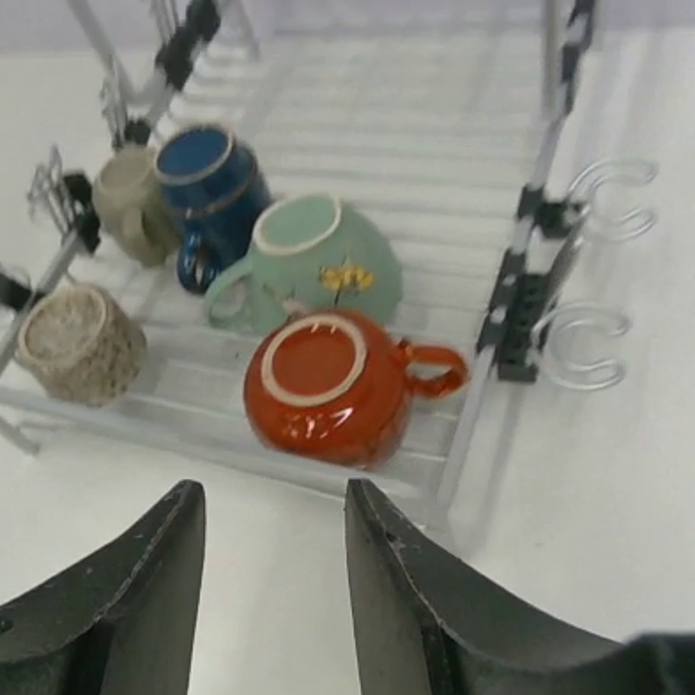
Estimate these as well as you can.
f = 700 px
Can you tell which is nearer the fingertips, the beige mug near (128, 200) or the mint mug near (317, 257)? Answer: The mint mug is closer.
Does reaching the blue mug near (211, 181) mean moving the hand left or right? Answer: Going by the photo, left.
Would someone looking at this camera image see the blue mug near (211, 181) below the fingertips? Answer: No.
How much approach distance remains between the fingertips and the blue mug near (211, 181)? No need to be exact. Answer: 0.26m ahead.
